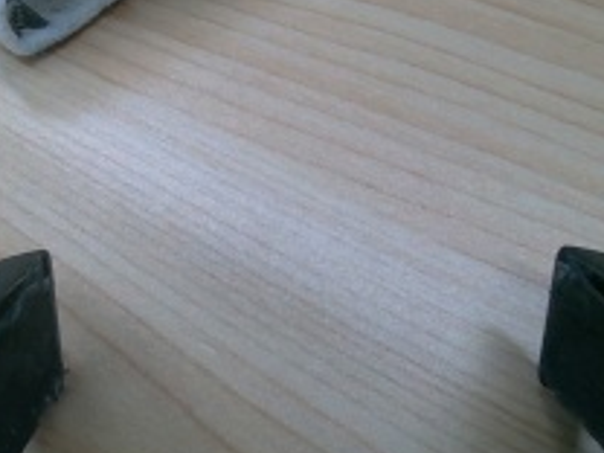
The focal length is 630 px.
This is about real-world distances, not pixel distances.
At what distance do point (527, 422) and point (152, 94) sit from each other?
0.09m

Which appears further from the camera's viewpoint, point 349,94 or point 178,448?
point 349,94

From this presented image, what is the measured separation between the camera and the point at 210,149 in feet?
0.41

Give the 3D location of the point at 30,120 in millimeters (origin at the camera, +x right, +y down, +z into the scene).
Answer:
(-55, -22, 125)

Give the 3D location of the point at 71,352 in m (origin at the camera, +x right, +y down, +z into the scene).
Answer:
(-0.038, 0.021, 0.101)

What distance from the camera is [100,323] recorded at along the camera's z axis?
0.342ft

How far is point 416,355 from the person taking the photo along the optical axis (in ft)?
0.34

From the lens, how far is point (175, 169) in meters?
0.12

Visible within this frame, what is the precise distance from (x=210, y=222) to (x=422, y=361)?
0.145 ft

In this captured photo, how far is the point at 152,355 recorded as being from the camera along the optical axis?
10.2 centimetres

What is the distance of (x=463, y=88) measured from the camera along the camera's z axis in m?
0.14

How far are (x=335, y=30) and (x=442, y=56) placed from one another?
0.02 meters

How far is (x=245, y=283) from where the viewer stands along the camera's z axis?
11.0cm

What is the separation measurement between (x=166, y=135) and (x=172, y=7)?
37 mm

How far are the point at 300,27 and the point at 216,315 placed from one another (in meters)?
0.07

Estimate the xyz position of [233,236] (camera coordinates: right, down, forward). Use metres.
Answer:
(-0.013, 0.002, 0.114)

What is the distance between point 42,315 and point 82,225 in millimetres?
37

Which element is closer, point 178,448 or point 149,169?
point 178,448

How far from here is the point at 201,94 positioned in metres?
0.13

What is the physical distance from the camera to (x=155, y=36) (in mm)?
139

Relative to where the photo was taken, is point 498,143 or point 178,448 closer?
point 178,448
